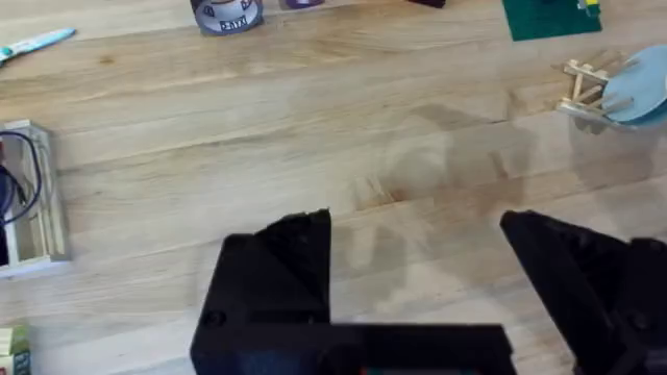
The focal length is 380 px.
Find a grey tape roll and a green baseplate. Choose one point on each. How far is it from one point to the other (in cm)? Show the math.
Grey tape roll: pixel (225, 19), depth ≈ 55.8 cm
Green baseplate: pixel (540, 19), depth ≈ 62.4 cm
Difference in the image plane ≈ 50.0 cm
Depth difference = 62.4 - 55.8 = 6.6 cm
Distance = √(difference in the image plane² + depth difference²) = √(50.0² + 6.6²) = 50.4 cm
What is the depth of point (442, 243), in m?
0.55
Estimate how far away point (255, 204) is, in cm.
52.9
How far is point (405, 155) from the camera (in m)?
0.56
